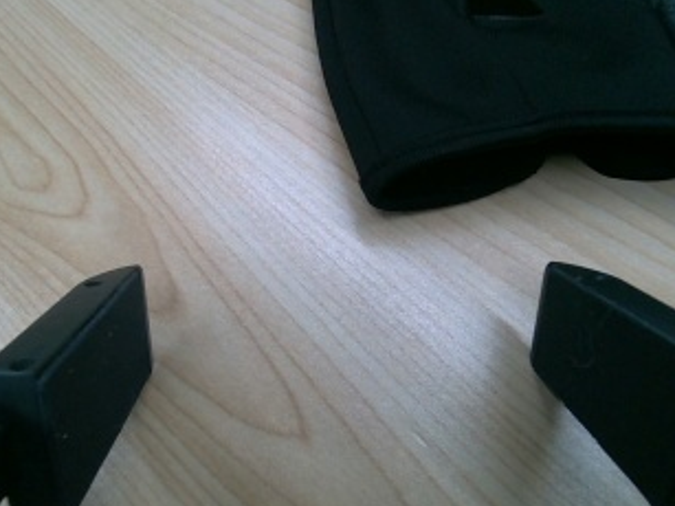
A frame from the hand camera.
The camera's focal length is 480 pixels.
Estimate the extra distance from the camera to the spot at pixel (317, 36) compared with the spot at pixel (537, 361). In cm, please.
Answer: 4.3
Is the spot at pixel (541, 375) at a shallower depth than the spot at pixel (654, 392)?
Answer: No.
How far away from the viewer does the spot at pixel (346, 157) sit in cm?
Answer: 12.9
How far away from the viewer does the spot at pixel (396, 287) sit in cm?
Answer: 11.1
